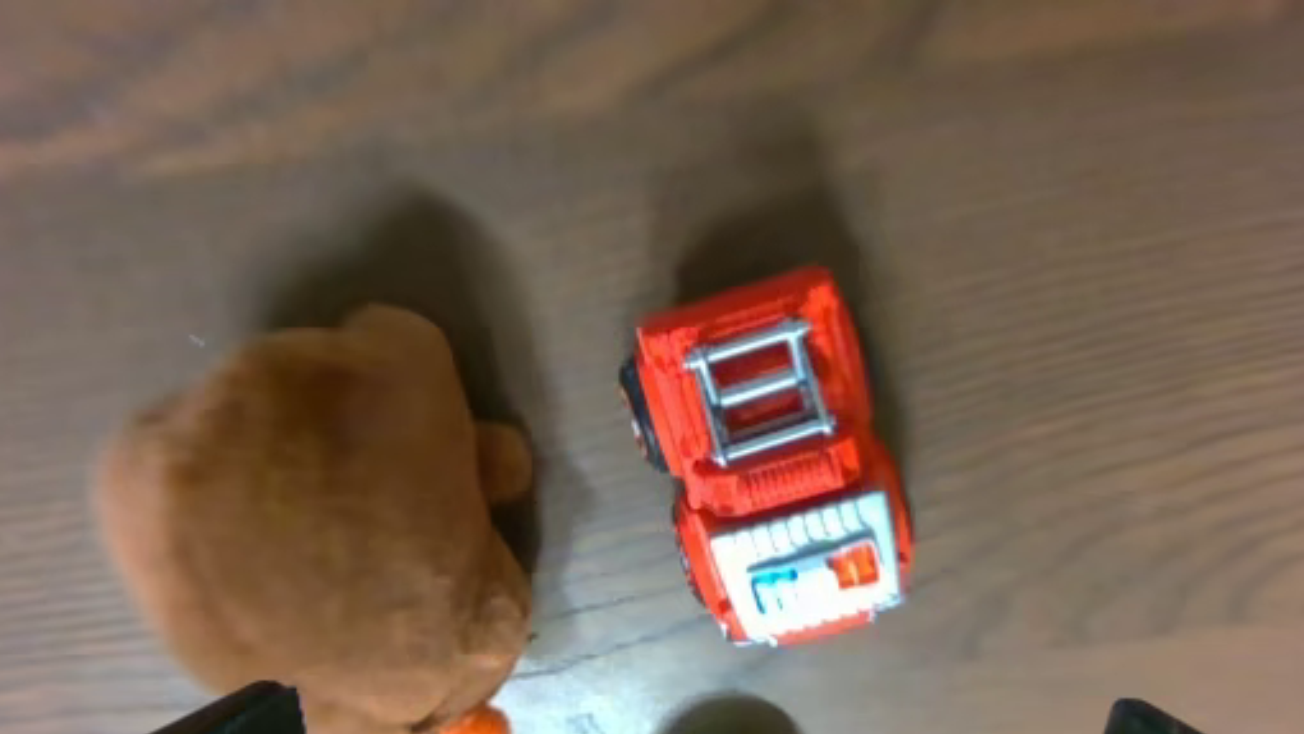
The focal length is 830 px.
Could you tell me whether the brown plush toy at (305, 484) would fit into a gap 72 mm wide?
No.
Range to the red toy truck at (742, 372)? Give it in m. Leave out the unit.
0.187
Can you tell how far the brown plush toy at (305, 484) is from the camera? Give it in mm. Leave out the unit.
171
